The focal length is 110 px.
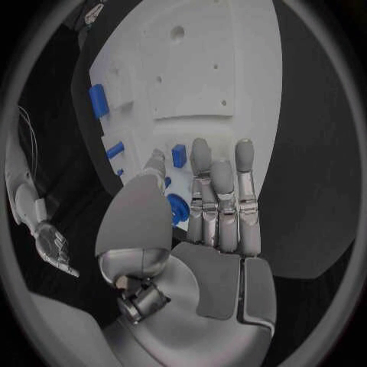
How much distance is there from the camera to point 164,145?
0.154m

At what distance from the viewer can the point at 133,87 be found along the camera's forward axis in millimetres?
132

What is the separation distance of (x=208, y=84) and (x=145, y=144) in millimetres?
137

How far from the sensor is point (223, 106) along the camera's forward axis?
0.310 feet

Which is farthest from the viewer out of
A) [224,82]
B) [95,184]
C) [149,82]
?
[95,184]

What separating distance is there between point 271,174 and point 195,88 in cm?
13.3

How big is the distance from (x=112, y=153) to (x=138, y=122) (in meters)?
0.074

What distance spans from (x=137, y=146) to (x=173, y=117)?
99 mm

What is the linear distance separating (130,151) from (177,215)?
145mm

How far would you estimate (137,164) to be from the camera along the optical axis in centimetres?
21.0

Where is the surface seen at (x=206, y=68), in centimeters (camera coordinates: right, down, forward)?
(2.3, -9.6, 8.2)

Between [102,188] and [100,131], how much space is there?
1.232 meters

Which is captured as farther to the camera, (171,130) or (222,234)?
(171,130)

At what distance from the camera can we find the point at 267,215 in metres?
0.147

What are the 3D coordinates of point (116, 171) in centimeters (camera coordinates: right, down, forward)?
(-20.6, -3.0, 27.5)

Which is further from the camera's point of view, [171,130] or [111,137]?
[111,137]

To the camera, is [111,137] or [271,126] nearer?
[271,126]

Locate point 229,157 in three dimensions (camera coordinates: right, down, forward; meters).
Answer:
(0.056, -0.027, 0.121)

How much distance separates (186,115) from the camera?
116 mm

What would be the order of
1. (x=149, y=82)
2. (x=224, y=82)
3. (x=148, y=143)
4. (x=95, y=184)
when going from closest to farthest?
1. (x=224, y=82)
2. (x=149, y=82)
3. (x=148, y=143)
4. (x=95, y=184)

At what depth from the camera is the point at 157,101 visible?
0.122 metres

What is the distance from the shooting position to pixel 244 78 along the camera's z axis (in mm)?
77

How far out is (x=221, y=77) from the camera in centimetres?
8.1
